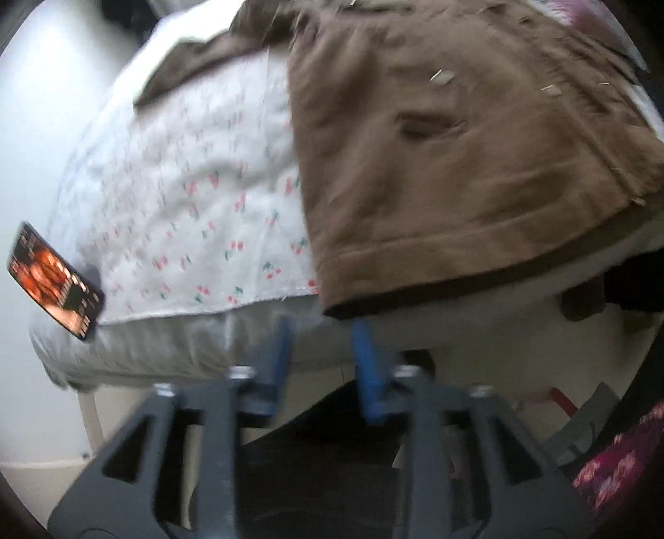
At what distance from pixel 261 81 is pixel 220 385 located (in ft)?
0.948

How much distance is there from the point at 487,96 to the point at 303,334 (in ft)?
0.751

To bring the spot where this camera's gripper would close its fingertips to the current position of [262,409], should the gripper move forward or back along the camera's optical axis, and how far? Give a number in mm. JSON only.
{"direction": "back", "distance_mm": 67}

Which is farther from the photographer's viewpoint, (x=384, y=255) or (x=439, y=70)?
(x=439, y=70)

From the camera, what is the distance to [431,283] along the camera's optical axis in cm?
12.2

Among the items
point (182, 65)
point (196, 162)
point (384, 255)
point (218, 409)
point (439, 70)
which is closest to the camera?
point (218, 409)

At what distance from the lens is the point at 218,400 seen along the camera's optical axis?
0.201ft

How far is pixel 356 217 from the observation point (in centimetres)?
13.8

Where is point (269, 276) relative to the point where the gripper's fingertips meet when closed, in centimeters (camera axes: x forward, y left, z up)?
(1.9, 3.2, 2.6)

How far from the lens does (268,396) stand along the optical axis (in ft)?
0.226

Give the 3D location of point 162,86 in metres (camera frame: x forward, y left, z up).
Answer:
(0.288, 0.272, 0.300)

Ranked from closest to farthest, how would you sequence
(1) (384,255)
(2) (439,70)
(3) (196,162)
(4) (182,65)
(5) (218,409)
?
(5) (218,409) < (1) (384,255) < (2) (439,70) < (3) (196,162) < (4) (182,65)

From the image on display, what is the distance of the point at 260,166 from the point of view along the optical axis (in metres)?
0.181

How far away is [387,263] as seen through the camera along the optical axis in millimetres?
126

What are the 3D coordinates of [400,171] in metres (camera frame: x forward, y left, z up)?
(0.142, -0.046, 0.055)

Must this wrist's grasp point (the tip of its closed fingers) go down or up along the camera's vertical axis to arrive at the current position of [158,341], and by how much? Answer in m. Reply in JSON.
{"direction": "down", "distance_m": 0.026}

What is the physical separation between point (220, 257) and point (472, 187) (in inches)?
6.61

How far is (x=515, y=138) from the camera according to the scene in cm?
13.0

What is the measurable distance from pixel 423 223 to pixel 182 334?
0.563 ft

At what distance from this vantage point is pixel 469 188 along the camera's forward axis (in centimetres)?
12.9

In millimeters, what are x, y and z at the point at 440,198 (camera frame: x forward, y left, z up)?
(131, -66, 36)

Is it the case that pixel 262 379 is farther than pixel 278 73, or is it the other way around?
pixel 278 73

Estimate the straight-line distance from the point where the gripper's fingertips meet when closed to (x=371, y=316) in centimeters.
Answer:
2.7

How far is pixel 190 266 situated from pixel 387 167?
151mm

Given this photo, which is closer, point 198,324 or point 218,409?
point 218,409

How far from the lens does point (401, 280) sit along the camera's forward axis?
0.123 meters

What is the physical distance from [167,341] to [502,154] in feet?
0.899
